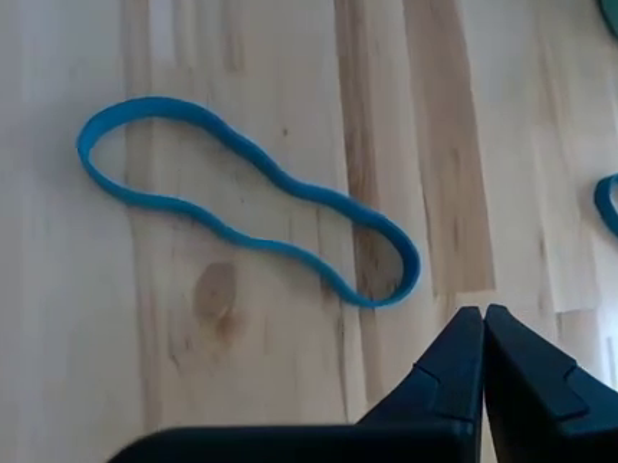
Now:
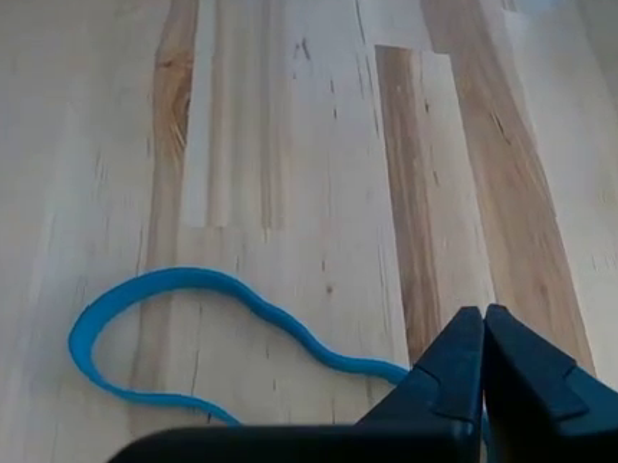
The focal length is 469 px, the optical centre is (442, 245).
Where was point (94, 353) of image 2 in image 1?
[91, 158]
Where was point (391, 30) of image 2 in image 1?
out of view
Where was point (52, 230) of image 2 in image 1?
[31, 46]
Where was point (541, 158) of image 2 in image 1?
[466, 42]
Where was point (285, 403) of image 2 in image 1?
[252, 214]
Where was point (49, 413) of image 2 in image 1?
[60, 202]
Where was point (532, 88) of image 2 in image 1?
out of view
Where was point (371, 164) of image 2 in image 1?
[321, 26]
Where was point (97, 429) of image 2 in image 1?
[102, 218]
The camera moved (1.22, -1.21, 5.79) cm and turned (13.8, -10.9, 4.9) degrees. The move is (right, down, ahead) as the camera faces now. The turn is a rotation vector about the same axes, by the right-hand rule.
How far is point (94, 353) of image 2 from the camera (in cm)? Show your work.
Match in image 1: (91, 158)
Lens distortion: small
Without the rotation = (91, 158) rotated by (-13.8, 10.9, -4.9) degrees = (215, 299)
Disparity in x = 215 − 94 = 121 px
Pixels from centre = 215 − 442 = -227 px
Depth = (focal length × move right − pixels from centre × move ahead) ÷ disparity = (469 × 1.22 − (-227) × 5.79) ÷ 121 = (572.18 − (-1314.33)) ÷ 121 = 1886.51 ÷ 121 = 15.6 cm
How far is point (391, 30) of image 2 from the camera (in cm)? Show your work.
Match in image 1: out of view, so can't triangulate
Depth by eye ≈ 26.4 cm
